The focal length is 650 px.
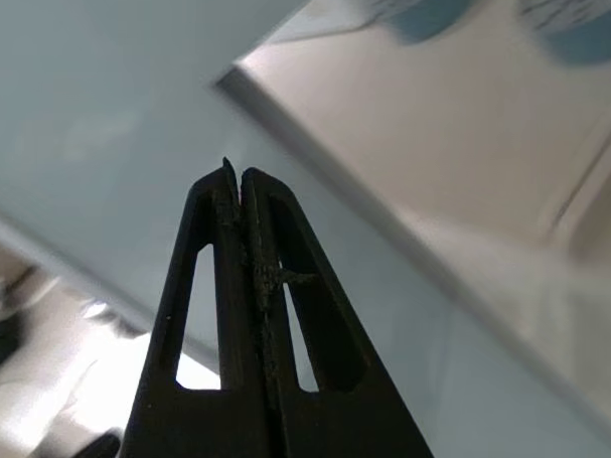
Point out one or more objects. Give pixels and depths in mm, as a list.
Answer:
- pale door panel [40,12]: 158 mm

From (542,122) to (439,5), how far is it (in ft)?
0.78

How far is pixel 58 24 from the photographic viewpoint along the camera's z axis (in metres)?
0.16

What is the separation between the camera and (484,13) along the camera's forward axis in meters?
0.81

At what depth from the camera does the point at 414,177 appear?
2.380 ft

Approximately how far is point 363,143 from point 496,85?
169mm

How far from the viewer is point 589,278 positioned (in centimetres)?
52.9

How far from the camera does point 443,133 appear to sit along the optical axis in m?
0.73

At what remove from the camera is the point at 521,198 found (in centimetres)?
61.1

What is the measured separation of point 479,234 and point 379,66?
363 mm

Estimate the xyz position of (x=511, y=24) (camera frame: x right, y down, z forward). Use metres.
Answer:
(0.219, -0.223, 0.763)

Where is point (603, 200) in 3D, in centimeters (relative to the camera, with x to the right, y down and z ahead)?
(21.7, -2.2, 53.6)

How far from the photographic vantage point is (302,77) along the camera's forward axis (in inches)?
41.23

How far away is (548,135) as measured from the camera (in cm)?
63.2
